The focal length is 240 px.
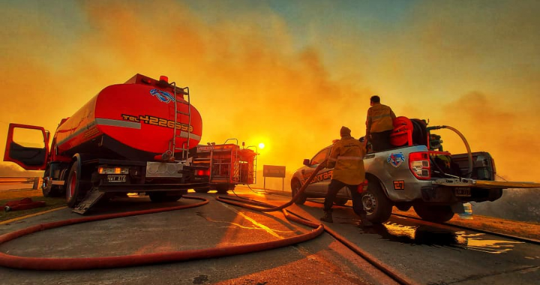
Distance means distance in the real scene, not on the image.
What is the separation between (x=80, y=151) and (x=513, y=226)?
10312 millimetres

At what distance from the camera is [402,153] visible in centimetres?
415

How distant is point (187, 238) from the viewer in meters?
3.03

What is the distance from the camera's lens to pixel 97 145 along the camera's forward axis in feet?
16.8

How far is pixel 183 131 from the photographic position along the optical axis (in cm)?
592

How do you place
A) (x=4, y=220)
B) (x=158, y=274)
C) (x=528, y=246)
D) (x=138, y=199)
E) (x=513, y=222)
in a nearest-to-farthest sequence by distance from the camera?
(x=158, y=274) < (x=528, y=246) < (x=4, y=220) < (x=513, y=222) < (x=138, y=199)

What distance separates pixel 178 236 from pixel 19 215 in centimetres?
393

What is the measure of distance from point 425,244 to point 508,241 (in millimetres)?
1585

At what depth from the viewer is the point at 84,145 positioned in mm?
5703

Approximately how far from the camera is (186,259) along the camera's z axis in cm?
214

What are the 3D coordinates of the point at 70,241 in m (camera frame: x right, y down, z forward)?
(-2.40, 1.20, 2.83)

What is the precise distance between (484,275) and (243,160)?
10228 millimetres

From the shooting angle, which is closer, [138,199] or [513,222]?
[513,222]

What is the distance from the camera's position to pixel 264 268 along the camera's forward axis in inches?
84.2

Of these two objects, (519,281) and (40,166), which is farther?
(40,166)

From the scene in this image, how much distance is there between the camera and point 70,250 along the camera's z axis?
8.30 ft

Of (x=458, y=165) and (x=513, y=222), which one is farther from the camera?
(x=513, y=222)

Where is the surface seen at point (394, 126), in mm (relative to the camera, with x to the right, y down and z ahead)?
(2516, -327, 4773)

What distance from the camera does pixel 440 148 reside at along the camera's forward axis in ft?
16.6

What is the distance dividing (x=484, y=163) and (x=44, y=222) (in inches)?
310

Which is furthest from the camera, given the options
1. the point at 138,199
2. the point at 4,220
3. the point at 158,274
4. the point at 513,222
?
the point at 138,199

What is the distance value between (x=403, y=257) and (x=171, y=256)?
95.9 inches

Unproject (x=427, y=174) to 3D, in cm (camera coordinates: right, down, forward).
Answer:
(255, 51, 380)
